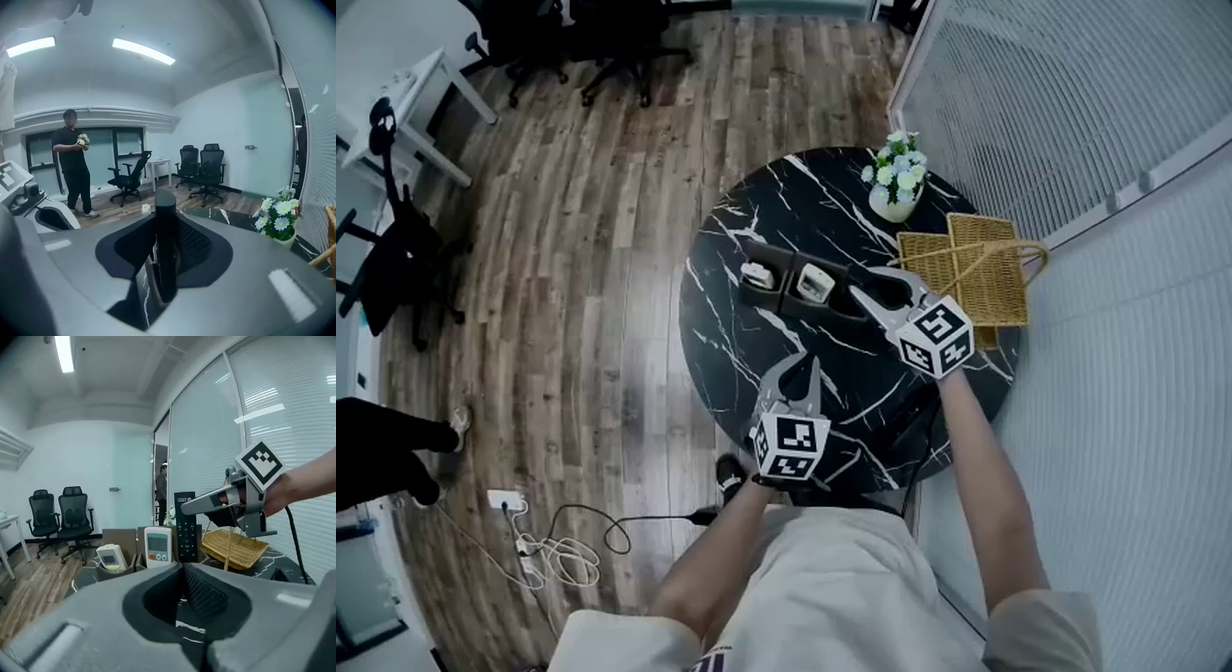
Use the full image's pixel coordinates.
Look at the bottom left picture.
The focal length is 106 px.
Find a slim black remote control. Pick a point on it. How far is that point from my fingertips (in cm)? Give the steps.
Where the fingertips would meet: at (190, 561), depth: about 11.0 cm
Slim black remote control: at (186, 526), depth: about 20.9 cm
Ahead = object depth - fingertip depth = 20.9 - 11.0 = 9.9 cm
Right of the fingertips: about -0.3 cm
Down from the fingertips: about -2.5 cm
Total distance = sqrt(ahead^2 + right^2 + down^2) = sqrt(9.9^2 + (-0.3)^2 + (-2.5)^2) = 10.2 cm
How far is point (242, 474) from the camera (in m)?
0.15
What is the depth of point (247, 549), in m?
0.39
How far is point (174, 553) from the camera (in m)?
0.25
